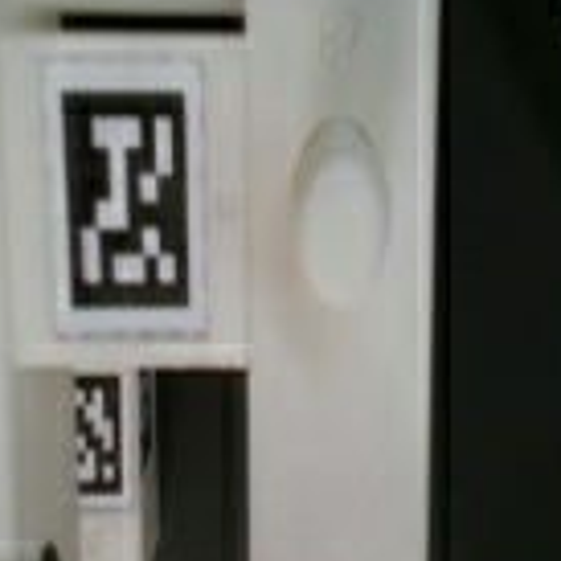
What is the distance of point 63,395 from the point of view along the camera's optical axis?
114 millimetres

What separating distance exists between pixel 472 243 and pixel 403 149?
0.368ft

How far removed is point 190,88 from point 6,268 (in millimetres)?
34

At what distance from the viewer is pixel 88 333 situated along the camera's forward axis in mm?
105

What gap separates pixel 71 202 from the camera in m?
0.103

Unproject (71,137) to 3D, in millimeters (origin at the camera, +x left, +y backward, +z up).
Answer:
(33, -102, 13)

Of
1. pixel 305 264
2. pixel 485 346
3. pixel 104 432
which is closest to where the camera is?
pixel 305 264

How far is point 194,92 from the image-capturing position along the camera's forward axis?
3.95 inches

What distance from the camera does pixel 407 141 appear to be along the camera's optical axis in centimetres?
9.9

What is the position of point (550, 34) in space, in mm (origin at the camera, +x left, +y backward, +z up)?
(-82, -195, 42)

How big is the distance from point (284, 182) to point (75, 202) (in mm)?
33

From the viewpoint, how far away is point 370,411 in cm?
10.4

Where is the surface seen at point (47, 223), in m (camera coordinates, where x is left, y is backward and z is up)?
(0.037, -0.103, 0.005)

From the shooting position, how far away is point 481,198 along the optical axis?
201mm

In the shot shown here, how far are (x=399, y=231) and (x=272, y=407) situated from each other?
0.084ft

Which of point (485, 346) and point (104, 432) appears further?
point (485, 346)

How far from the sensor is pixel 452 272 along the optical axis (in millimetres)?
204

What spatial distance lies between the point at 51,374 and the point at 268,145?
0.049m

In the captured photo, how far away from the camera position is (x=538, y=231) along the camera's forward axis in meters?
0.202

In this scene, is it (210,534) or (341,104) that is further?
(210,534)

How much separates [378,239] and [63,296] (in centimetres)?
5.1

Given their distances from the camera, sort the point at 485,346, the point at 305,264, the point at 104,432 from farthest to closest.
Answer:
the point at 485,346 > the point at 104,432 > the point at 305,264

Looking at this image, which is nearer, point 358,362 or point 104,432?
point 358,362
